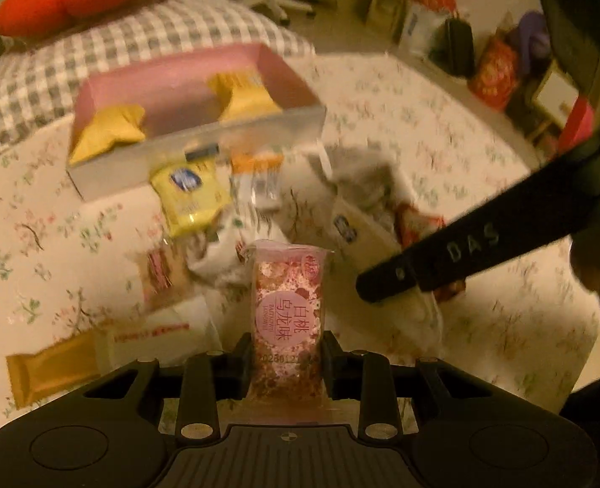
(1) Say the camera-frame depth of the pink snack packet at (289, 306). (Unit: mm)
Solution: 141 millimetres
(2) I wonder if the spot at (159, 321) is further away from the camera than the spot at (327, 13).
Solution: no
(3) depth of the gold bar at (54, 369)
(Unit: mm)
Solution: 156 millimetres
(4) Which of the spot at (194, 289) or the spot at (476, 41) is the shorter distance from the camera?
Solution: the spot at (194, 289)
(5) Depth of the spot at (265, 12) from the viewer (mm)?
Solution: 1478 millimetres
